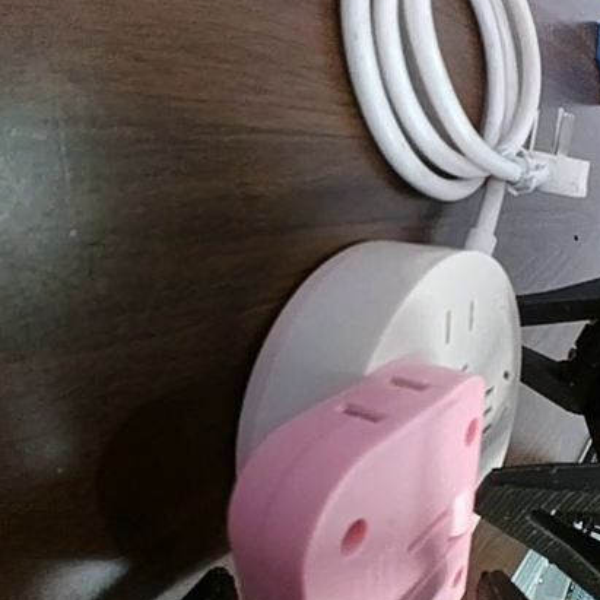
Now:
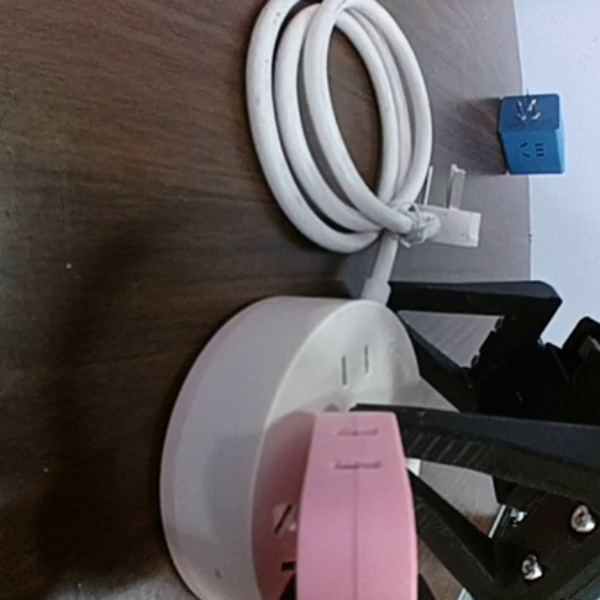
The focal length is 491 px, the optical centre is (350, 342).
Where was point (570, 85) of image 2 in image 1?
out of view
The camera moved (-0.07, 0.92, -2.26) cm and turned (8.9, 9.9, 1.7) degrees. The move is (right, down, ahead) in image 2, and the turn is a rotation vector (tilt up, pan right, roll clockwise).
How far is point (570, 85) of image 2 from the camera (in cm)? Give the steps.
Same point in image 1: out of view, so can't triangulate
Depth ≈ 59.6 cm
